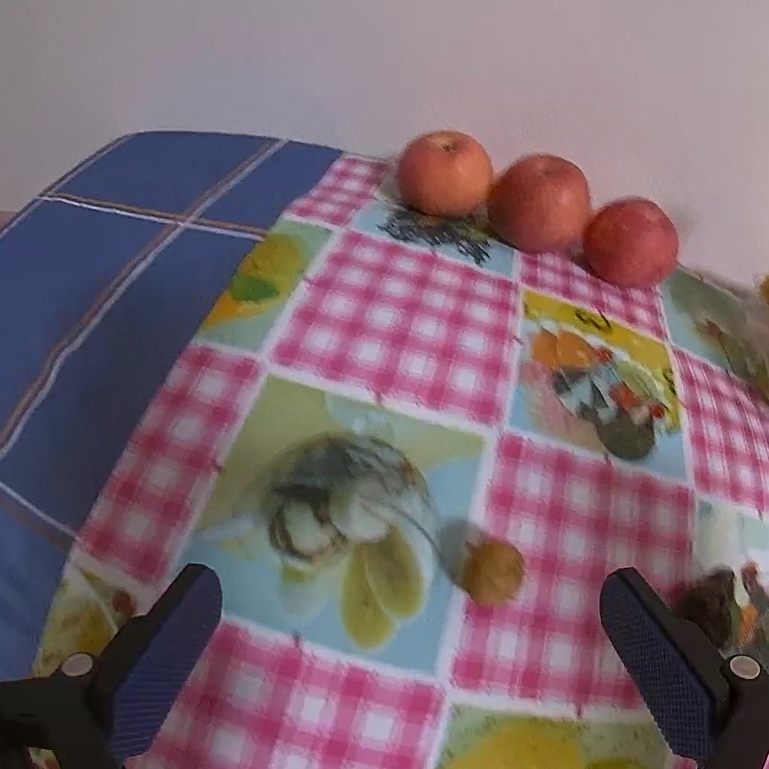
An arm moving in from the image's right side grabs the first object it reaches horizontally. Which is it, the dark wrinkled fruit located at (x=708, y=599) or the small brown fruit located at (x=494, y=573)?
Answer: The dark wrinkled fruit.
If a visual-servo error is the small brown fruit located at (x=494, y=573)'s pixel position minus the dark wrinkled fruit located at (x=708, y=599)'s, does the x part of that error point left or right?
Answer: Left.
